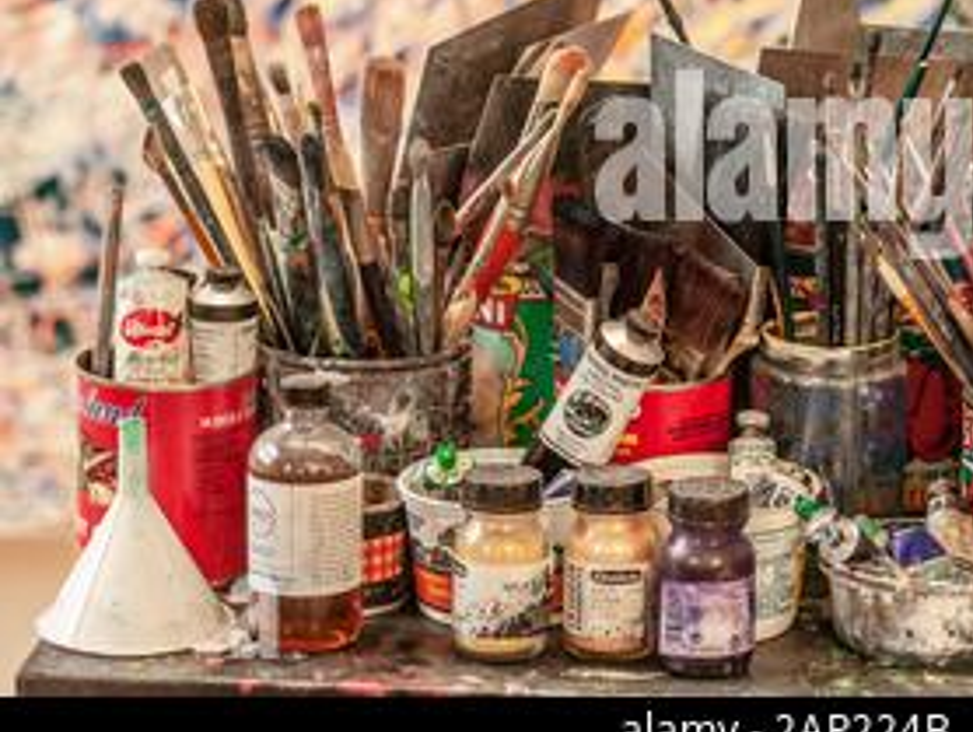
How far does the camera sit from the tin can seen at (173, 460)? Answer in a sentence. The depth of the tin can seen at (173, 460) is 227 cm.
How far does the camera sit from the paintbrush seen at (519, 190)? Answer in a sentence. The depth of the paintbrush seen at (519, 190) is 230 cm.
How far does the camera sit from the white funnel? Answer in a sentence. The depth of the white funnel is 220 cm.
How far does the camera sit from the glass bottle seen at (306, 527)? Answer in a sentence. The depth of the glass bottle seen at (306, 527) is 217 cm.
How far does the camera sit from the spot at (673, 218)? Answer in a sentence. The depth of the spot at (673, 218) is 231 cm.
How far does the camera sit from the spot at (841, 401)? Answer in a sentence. The depth of the spot at (841, 401) is 232 cm.
